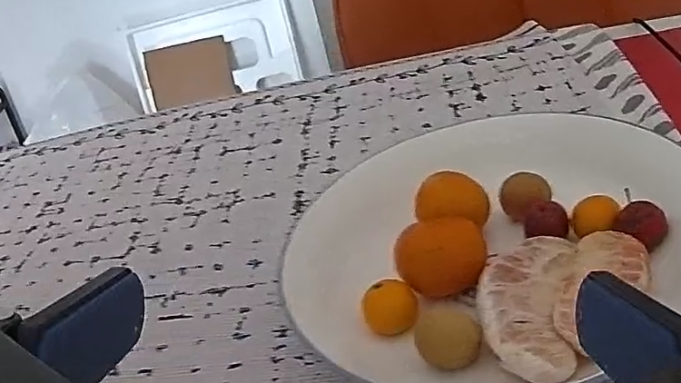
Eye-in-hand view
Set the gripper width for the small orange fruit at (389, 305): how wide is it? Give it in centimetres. 2.5
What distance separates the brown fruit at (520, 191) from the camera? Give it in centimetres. 33.9
